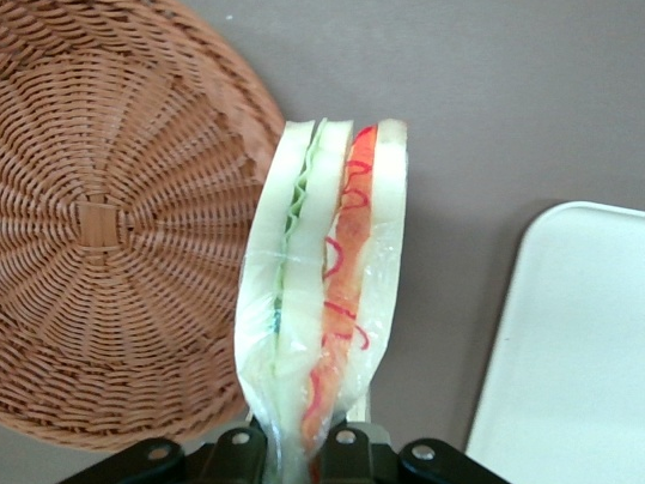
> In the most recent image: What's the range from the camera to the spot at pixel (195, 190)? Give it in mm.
305 millimeters
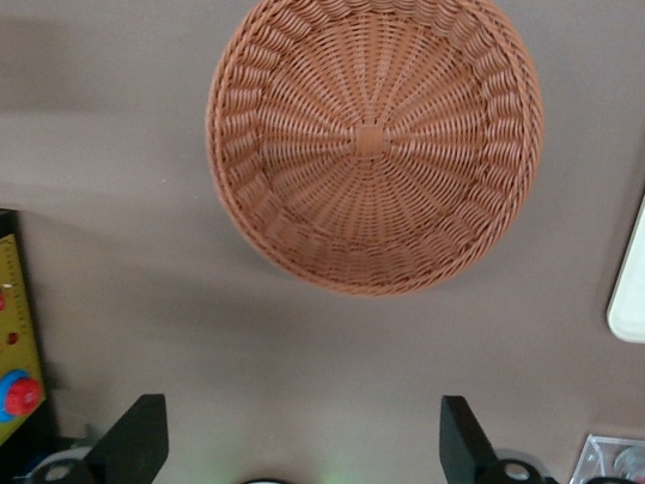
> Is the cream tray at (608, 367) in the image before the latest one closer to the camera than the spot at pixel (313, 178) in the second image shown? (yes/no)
yes
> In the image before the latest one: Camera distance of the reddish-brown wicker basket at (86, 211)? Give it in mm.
317 millimeters
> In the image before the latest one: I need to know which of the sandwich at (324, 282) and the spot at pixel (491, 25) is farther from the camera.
the spot at pixel (491, 25)
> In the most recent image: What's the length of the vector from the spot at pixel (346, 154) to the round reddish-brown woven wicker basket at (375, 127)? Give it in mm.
37 millimeters
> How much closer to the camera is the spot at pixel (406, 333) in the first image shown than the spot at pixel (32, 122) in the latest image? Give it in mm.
161 millimeters
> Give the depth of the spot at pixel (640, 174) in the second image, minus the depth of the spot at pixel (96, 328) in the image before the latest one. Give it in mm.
107 millimeters
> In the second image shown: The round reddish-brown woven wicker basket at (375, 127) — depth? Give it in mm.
440 millimeters
